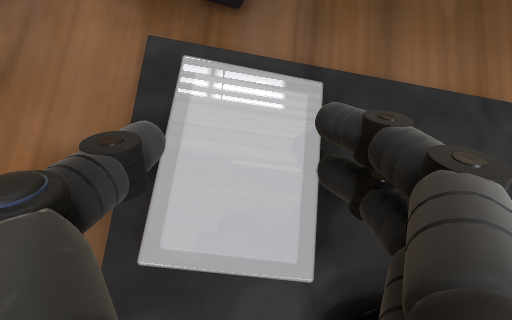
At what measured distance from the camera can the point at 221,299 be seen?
0.156 meters

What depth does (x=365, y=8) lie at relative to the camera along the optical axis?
21.2cm

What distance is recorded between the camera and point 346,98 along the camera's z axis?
19.2 cm

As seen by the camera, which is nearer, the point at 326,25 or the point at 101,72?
the point at 101,72

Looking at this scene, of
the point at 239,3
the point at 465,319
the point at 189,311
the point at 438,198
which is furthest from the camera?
the point at 239,3

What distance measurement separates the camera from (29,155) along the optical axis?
15.6 cm

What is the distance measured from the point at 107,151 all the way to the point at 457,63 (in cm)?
25.0

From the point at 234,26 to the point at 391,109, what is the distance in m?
0.123

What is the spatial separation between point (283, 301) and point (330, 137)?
3.83 inches

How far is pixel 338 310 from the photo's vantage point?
0.165 metres

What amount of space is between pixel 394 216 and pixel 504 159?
0.155 meters

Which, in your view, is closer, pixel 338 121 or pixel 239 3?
pixel 338 121

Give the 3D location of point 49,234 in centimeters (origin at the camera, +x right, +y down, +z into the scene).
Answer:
(-5.2, 1.9, 7.0)

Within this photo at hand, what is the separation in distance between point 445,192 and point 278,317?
0.124m

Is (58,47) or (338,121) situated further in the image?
(58,47)

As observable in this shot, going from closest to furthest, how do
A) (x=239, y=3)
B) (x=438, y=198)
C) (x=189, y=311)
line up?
(x=438, y=198), (x=189, y=311), (x=239, y=3)

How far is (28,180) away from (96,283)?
42 millimetres

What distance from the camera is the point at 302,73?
19.0 cm

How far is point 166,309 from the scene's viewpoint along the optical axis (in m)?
0.151

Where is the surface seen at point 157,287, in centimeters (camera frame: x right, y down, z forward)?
(-5.3, 6.9, 15.2)

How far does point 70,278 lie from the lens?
0.061 metres

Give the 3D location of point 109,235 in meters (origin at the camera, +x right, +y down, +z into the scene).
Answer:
(-0.080, 0.041, 0.153)

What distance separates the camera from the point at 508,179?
0.079 metres
